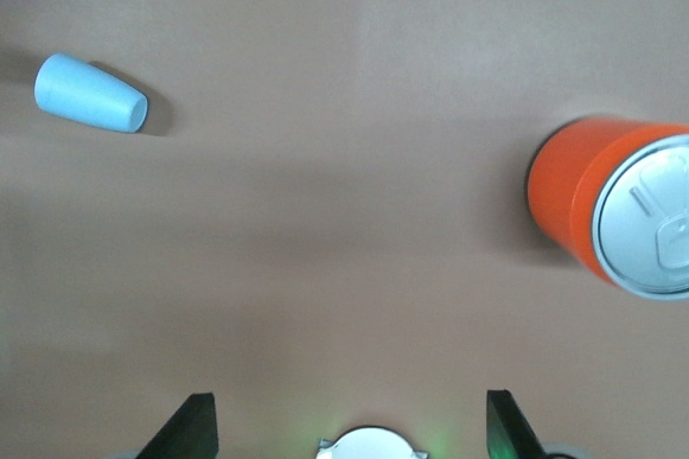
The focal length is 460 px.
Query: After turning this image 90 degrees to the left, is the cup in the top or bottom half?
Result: bottom
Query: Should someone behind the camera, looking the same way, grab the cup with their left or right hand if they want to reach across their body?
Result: right
